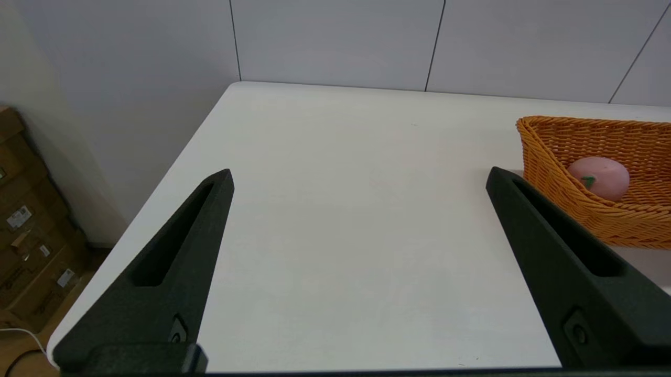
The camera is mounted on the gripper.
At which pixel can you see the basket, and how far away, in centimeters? (550, 157), 37.3 centimetres
